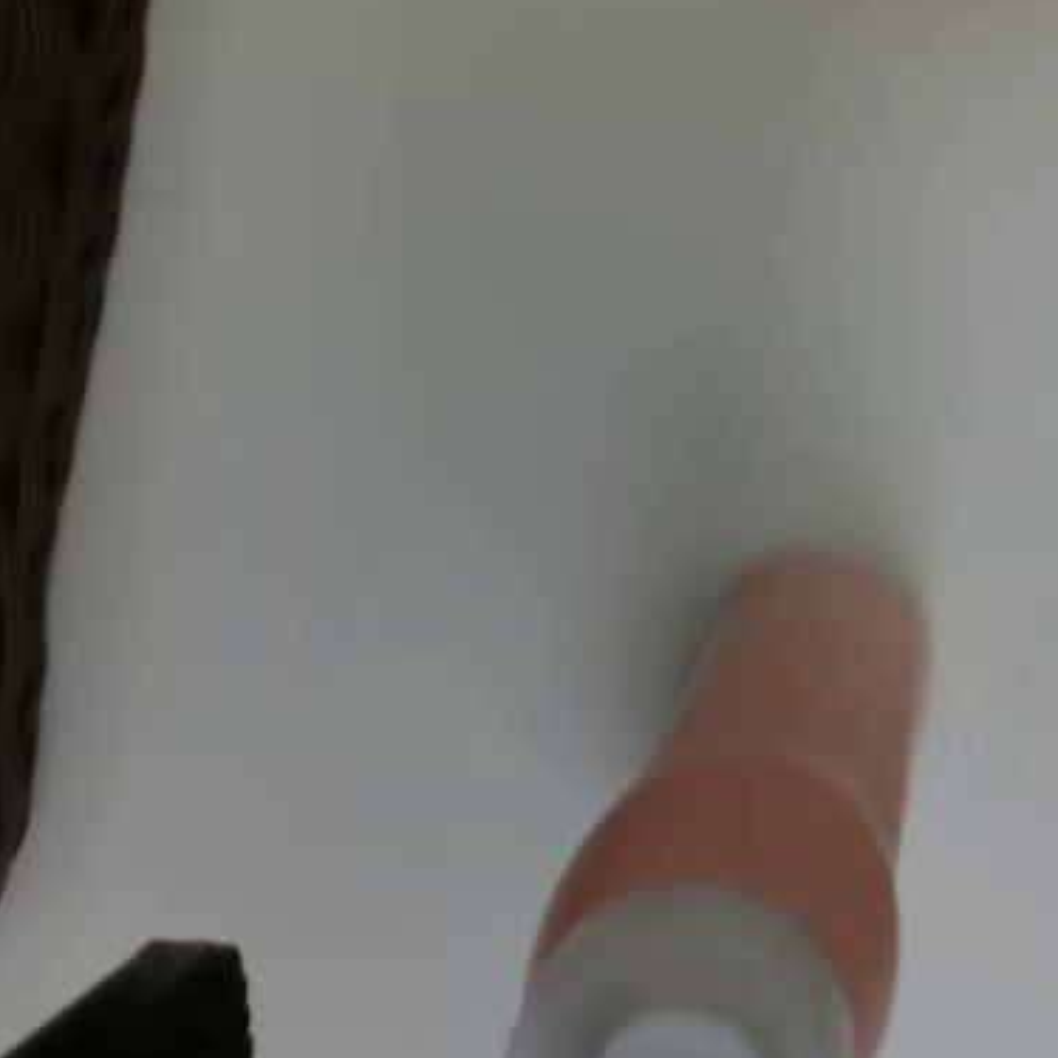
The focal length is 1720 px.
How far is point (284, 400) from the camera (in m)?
0.248
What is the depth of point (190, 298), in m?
0.247
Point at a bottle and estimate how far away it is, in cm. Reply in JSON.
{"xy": [708, 985], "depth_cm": 13.8}
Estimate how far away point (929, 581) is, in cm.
23.7
